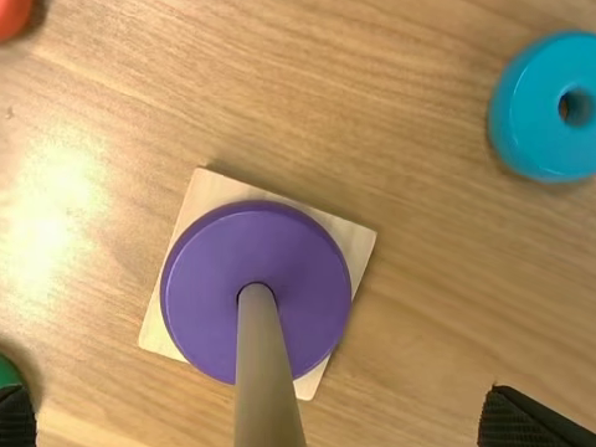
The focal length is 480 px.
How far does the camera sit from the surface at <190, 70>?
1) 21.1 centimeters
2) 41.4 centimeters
1
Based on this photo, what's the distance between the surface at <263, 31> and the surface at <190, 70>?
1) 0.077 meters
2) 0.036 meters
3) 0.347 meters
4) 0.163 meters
2
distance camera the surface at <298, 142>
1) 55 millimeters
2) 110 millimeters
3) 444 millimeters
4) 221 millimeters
4
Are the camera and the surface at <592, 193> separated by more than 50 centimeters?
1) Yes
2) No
2
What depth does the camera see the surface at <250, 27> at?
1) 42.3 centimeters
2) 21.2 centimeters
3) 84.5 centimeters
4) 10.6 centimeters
2
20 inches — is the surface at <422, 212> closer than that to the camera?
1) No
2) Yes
2
